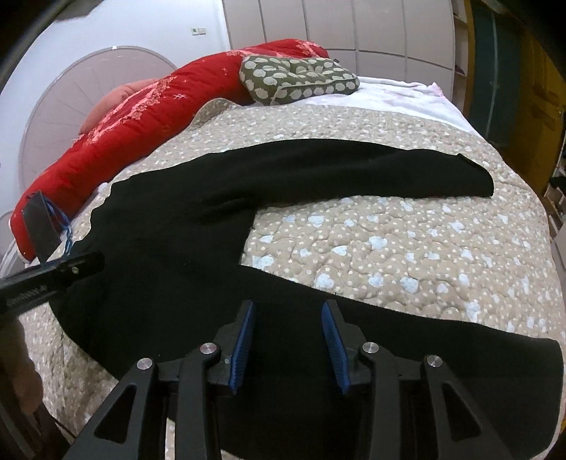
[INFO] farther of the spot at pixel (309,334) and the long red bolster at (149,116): the long red bolster at (149,116)
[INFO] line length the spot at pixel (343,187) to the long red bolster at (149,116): 50.9cm
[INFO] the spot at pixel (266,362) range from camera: 11.1cm
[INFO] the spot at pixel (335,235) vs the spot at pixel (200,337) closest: the spot at pixel (200,337)
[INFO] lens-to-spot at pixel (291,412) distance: 9.1cm
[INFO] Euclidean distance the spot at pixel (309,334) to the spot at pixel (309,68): 80.7cm
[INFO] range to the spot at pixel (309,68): 55.5cm
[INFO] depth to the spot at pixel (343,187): 21.1cm
